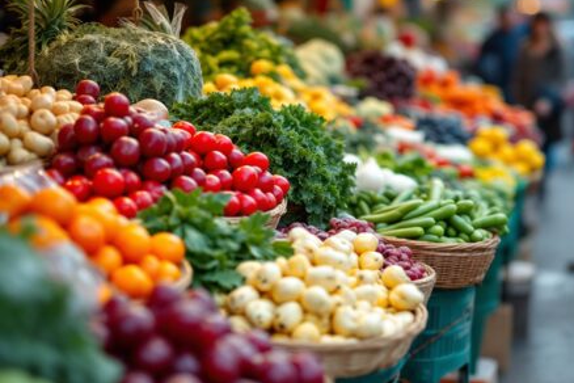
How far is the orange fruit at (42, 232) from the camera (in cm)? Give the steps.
Edges: (11, 232), (65, 232)
Real span: about 13.7 cm
Span in the image = 65 - 11 = 54 px
Focal length: about 940 px
Distance = focal length * real span / span in the image = 940 * 13.7 / 54 = 238.5 cm
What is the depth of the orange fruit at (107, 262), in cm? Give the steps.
Edges: (99, 248), (117, 268)
Real span: about 7.6 cm
Span in the image = sqrt((117 - 99)^2 + (268 - 248)^2) = 27 px
Distance = focal length * real span / span in the image = 940 * 7.6 / 27 = 264.6 cm
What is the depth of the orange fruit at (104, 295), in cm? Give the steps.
Edges: (104, 282), (104, 305)
Real span: about 6.0 cm
Span in the image = 305 - 282 = 23 px
Distance = focal length * real span / span in the image = 940 * 6.0 / 23 = 245.2 cm
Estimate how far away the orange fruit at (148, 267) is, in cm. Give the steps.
Edges: (139, 263), (156, 280)
Real span: about 7.1 cm
Span in the image = sqrt((156 - 139)^2 + (280 - 263)^2) = 24 px
Distance = focal length * real span / span in the image = 940 * 7.1 / 24 = 278.1 cm
